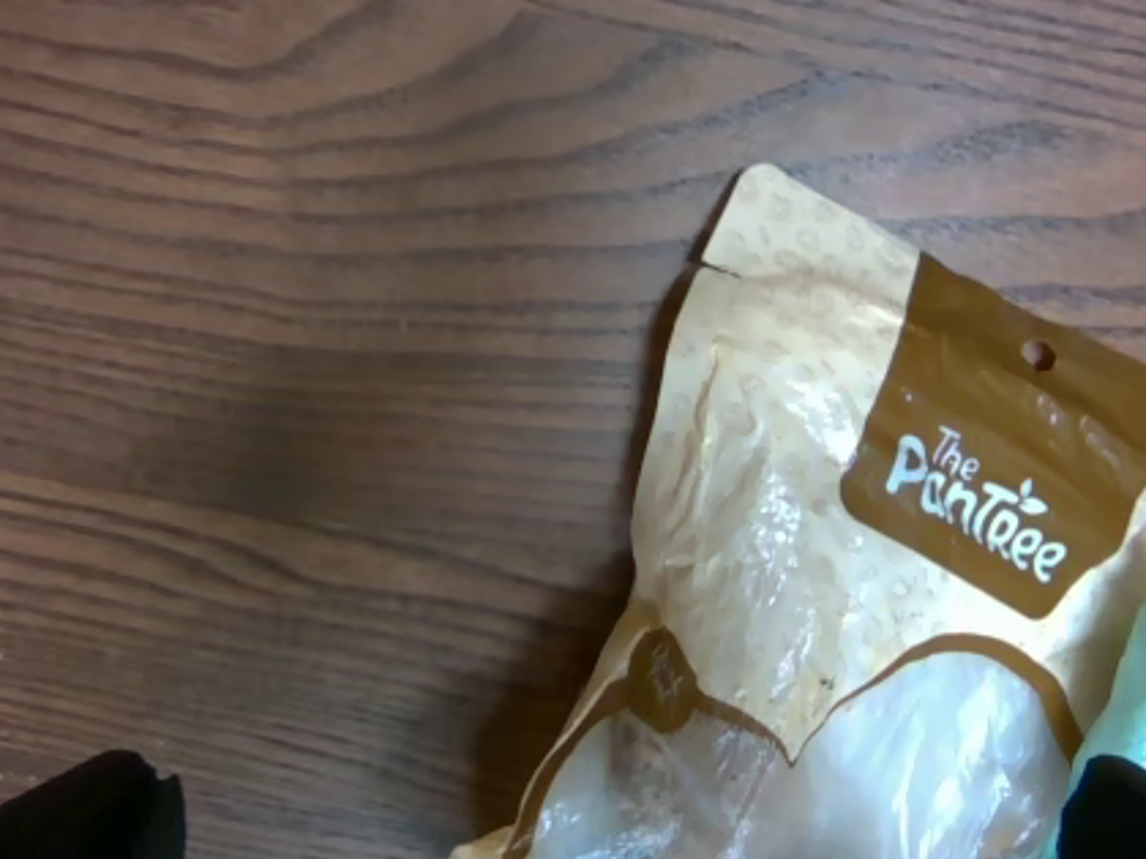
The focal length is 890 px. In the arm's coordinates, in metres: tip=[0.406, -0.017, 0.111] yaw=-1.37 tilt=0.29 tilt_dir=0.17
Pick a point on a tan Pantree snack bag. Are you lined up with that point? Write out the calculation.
Tan Pantree snack bag: pixel (934, 481)
Going straight down, the gripper lands at: (582, 554)
Error right in the image: about 0.072 m
Error up in the image: about 0.022 m
Image right, in the arm's axes = (cos(yaw), sin(yaw)) = (cos(-1.37), sin(-1.37)) = (0.199, -0.980)
Image up, in the arm's axes = (-sin(yaw), cos(yaw)) = (0.980, 0.199)
Move = error right * image right + error up * image up = 0.072 * (0.199, -0.980) + 0.022 * (0.980, 0.199) = (0.036, -0.066) m
Target = tip + move = (0.406, -0.017) + (0.036, -0.066) = (0.442, -0.083) m
Distance to move = sqrt(0.036^2 + (-0.066)^2) = 0.075 m
Lined up (within 0.02 m)? 0.075 >= 0.02, so no
